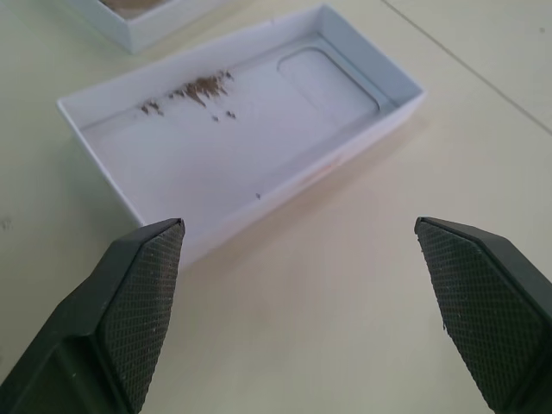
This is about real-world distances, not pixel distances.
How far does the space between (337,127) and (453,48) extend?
15.5 centimetres

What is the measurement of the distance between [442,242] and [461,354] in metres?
0.03

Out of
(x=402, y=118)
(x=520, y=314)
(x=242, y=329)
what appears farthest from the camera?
(x=402, y=118)

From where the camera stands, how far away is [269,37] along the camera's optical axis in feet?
0.79

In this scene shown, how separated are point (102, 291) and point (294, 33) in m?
0.25

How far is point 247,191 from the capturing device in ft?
0.62

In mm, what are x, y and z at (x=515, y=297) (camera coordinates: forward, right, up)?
(62, 45, -17)

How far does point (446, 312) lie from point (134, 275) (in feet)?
0.24

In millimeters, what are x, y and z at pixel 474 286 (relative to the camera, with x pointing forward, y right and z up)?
(73, 44, -17)

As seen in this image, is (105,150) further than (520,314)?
Yes

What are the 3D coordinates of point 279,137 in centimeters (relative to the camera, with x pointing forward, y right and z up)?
(21.1, 0.5, 4.3)

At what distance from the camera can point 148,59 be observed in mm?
224

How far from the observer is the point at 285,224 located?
18.4 centimetres

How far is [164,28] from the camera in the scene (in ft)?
0.77

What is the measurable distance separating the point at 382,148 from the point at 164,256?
180 millimetres

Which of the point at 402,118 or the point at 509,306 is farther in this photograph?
the point at 402,118

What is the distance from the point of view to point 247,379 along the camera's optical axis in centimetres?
13.6

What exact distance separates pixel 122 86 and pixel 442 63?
0.803 ft

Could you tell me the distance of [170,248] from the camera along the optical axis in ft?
0.29

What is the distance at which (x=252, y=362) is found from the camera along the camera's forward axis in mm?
140

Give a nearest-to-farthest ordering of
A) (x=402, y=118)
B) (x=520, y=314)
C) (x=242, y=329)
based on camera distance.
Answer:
(x=520, y=314) → (x=242, y=329) → (x=402, y=118)

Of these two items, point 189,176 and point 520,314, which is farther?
point 189,176

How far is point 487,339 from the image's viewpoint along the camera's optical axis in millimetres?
69
